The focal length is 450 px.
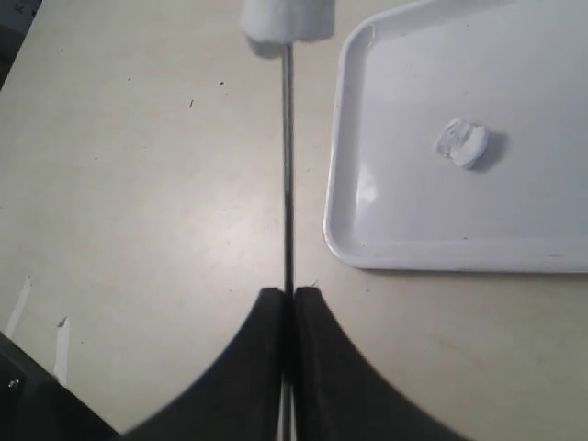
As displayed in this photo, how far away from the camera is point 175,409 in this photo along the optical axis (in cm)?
6.6

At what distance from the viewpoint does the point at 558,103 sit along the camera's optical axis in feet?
0.840

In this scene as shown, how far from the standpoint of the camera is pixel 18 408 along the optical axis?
423 mm

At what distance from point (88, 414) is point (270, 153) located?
10.88 inches

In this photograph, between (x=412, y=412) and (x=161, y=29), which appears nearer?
(x=412, y=412)

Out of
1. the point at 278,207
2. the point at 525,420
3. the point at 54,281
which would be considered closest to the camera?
the point at 525,420

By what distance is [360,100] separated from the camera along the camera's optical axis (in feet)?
1.109

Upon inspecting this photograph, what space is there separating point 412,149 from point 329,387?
0.809ft

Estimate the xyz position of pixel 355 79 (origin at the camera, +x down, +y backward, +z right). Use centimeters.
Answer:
(-9.3, -34.5, 4.8)

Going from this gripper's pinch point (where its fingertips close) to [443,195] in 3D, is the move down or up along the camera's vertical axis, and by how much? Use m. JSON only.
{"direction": "up", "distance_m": 0.036}

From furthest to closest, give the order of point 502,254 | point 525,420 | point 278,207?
point 278,207 → point 502,254 → point 525,420

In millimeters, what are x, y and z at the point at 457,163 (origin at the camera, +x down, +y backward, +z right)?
(-23, -270, 98)

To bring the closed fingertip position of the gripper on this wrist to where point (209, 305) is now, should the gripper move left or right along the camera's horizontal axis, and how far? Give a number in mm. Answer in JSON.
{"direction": "left", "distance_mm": 66}

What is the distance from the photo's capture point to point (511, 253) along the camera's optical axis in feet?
0.799

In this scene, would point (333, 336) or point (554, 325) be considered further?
point (554, 325)

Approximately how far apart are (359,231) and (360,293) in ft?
0.134

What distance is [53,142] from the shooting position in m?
0.616

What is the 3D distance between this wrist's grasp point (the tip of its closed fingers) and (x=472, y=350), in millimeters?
162

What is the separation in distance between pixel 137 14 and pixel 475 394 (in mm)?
579

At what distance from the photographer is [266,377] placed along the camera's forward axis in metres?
0.076

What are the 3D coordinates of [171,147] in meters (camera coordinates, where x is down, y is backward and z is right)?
(-0.055, -0.458, -0.122)

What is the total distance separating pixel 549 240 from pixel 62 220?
0.499 m

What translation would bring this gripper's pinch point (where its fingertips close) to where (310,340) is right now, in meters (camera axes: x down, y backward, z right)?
(-0.005, 0.031, 0.004)

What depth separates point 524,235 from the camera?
0.244 m

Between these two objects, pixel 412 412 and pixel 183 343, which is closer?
pixel 412 412

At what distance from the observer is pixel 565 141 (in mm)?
248

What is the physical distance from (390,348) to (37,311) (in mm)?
412
